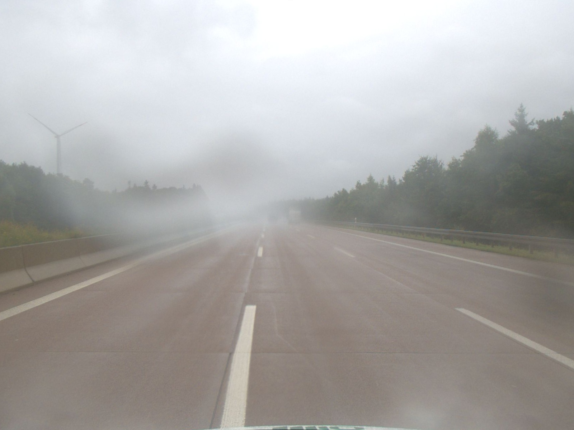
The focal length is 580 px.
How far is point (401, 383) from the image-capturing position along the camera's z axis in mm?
5427

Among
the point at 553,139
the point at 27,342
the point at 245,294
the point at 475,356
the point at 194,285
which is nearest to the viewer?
the point at 475,356

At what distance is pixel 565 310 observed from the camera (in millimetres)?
9577

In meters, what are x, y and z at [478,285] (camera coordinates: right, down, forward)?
(4.28, 1.50, 12.98)

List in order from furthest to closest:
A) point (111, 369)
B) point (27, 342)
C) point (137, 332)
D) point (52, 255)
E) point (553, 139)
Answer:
point (553, 139)
point (52, 255)
point (137, 332)
point (27, 342)
point (111, 369)

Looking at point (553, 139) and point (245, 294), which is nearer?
point (245, 294)

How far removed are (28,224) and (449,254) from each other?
15586 mm

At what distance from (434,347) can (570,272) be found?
10.9m

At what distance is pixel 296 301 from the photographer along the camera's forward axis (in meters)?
10.1

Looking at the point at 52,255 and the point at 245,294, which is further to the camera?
the point at 52,255

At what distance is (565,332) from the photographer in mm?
7758

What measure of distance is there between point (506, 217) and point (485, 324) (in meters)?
52.8

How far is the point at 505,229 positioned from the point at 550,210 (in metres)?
7.63

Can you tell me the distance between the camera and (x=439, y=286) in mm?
12563

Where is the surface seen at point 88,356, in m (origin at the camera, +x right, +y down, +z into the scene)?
(-2.13, 1.44, 6.20)

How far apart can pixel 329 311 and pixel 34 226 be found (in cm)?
837

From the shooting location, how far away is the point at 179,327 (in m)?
7.99

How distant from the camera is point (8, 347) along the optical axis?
660 cm

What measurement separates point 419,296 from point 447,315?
91.0 inches

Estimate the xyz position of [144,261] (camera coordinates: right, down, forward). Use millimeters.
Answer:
(-4508, 1398, 18304)

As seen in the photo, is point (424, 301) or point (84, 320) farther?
point (424, 301)

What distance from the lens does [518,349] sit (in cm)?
686

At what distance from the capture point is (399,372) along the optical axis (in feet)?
18.7
